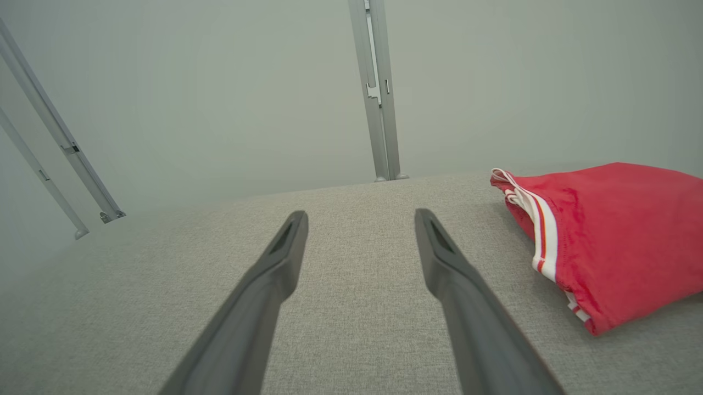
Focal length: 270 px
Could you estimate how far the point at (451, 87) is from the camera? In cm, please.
Approx. 67.2 centimeters.

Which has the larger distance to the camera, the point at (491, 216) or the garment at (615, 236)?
The point at (491, 216).

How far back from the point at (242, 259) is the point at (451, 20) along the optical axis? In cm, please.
Approx. 26.1 centimeters.

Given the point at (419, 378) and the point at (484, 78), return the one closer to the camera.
The point at (419, 378).

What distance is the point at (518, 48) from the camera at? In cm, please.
Approx. 61.3 centimeters.

